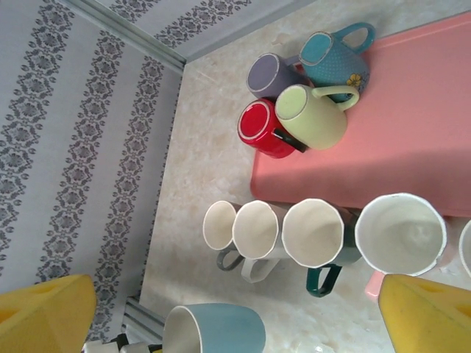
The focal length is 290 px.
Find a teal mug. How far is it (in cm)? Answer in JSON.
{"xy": [318, 233], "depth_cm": 39.0}
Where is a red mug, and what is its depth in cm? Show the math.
Pixel: (260, 130)
Opposite edges: (246, 107), (284, 157)
Size in the image = sqrt((284 - 246)**2 + (157 - 107)**2) = 63 px
True size ~ 11.2 cm
Depth = focal length * true size / size in the image = 290 * 11.2 / 63 = 51.6 cm
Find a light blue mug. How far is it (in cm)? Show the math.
Pixel: (331, 62)
Opposite edges: (302, 49), (361, 57)
Size in the image = sqrt((361 - 302)**2 + (57 - 49)**2) = 60 px
True size ~ 9.3 cm
Depth = focal length * true size / size in the image = 290 * 9.3 / 60 = 45.0 cm
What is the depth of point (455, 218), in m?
0.34
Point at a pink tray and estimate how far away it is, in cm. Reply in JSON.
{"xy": [406, 141], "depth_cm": 40.1}
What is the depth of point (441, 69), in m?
0.39
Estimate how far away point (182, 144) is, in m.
0.80
